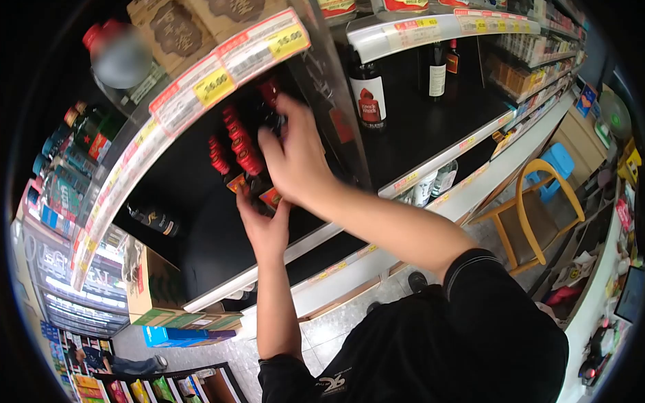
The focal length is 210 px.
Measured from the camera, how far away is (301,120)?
24.9cm

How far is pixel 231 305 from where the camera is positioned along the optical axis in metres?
0.930

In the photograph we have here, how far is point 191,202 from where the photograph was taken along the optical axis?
1.781 feet

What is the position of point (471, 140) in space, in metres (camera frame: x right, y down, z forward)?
(0.362, -0.155, 0.405)

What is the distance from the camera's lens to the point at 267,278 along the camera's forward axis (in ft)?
1.119

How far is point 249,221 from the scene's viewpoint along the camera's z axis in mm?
357

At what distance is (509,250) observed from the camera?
32.63 inches

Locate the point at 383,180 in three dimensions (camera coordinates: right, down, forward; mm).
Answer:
(178, -64, 594)

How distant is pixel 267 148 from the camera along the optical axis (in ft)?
0.810

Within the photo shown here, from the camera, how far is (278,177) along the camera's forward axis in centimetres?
24.2

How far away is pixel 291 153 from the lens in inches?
9.46

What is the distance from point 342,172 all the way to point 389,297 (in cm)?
117.5

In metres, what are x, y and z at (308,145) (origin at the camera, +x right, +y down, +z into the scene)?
(-0.017, -0.067, 0.246)
